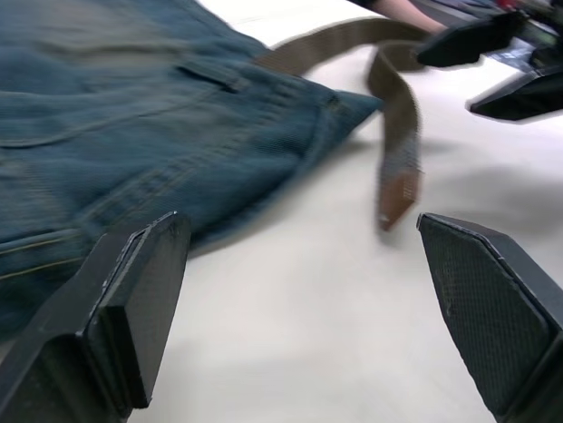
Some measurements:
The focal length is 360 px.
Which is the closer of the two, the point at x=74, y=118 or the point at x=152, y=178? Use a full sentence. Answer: Of the point at x=74, y=118 and the point at x=152, y=178, the one in front from the camera's view is the point at x=152, y=178.
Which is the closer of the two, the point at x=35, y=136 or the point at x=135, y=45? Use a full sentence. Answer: Of the point at x=35, y=136 and the point at x=135, y=45, the one in front from the camera's view is the point at x=35, y=136.
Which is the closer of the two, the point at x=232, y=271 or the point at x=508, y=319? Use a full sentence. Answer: Of the point at x=232, y=271 and the point at x=508, y=319, the one in front from the camera's view is the point at x=508, y=319.
